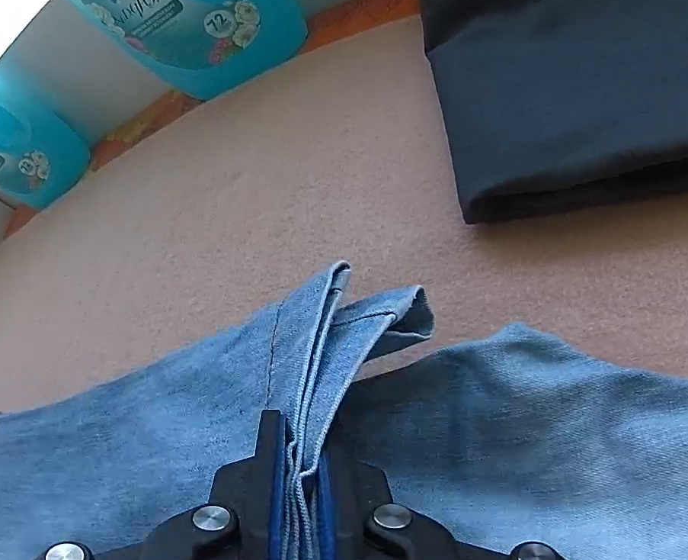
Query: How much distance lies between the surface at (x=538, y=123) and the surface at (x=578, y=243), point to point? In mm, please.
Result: 53
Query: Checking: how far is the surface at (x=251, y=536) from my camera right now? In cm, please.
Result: 7.2
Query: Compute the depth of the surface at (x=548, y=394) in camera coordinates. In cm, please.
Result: 13.5
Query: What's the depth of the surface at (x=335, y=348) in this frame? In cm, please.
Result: 14.0
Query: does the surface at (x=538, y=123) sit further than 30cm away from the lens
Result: Nope.
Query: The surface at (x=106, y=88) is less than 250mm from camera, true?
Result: Nope.
